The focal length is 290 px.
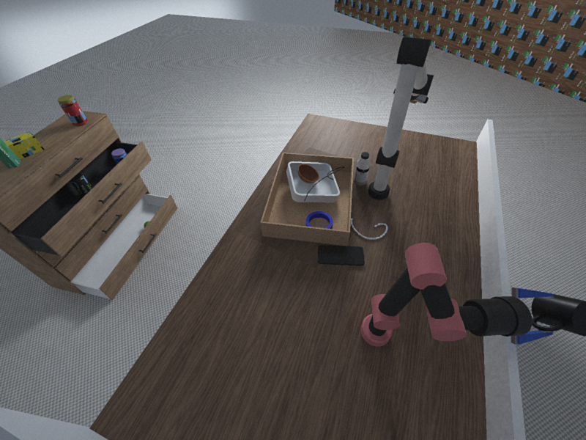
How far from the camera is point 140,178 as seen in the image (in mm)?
1912

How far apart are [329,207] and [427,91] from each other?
0.500 m

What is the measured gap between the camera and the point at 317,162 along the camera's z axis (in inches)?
48.88

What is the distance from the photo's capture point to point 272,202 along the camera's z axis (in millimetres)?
1107

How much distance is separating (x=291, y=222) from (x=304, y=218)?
0.175ft

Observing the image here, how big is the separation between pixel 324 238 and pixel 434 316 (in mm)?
474

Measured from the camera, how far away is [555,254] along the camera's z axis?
1.731 metres

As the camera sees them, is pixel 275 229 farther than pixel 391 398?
Yes

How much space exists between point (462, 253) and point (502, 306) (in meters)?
0.414

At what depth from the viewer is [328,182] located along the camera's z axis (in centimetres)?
119.1

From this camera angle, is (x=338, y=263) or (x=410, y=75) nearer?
(x=410, y=75)

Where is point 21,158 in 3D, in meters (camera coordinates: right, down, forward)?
(-1.251, -0.282, 1.335)

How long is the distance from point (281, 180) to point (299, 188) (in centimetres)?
12.6

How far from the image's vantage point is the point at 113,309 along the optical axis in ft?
5.219

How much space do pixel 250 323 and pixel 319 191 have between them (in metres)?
0.564

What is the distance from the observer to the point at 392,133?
92.1 centimetres

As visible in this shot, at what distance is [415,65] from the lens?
0.742 metres

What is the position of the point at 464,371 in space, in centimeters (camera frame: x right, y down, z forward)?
(43.3, 38.1, 73.0)

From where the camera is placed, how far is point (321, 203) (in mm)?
1131

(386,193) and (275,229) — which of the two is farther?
(386,193)

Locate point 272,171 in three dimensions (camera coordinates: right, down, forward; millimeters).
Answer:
(-92, -211, 1273)

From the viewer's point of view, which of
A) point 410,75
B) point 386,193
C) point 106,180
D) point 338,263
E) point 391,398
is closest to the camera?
point 391,398

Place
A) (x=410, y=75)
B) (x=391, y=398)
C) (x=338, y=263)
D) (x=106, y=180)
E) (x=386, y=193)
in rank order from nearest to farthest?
(x=391, y=398), (x=410, y=75), (x=338, y=263), (x=386, y=193), (x=106, y=180)
